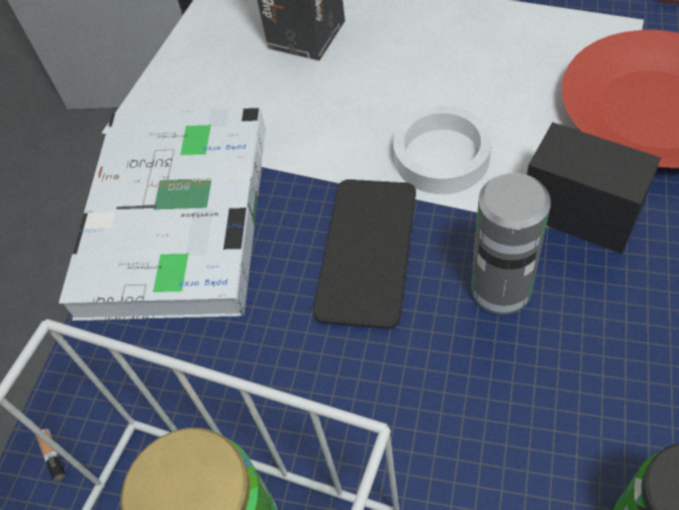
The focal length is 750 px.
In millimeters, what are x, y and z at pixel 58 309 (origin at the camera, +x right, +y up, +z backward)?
(-609, -117, -1659)

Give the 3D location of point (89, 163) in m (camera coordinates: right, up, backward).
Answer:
(-0.619, 0.227, -1.896)

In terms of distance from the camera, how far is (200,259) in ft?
2.218

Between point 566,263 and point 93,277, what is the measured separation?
1.388 feet

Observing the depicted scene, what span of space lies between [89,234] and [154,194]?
6.9 centimetres

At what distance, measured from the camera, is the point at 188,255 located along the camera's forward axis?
26.77 inches

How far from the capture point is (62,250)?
1.749 meters

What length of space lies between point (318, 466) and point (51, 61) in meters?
1.594

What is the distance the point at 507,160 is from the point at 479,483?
327 millimetres

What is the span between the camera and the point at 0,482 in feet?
2.005

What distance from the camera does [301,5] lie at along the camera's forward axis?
0.797 m

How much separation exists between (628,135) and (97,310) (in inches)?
21.17

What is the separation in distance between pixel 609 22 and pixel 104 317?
63.2 centimetres

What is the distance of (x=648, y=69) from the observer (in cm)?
79.1

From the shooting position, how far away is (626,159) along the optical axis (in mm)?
636

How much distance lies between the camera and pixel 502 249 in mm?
565

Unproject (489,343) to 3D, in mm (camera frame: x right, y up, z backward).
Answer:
(128, -75, -634)

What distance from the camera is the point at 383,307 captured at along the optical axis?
2.150 ft
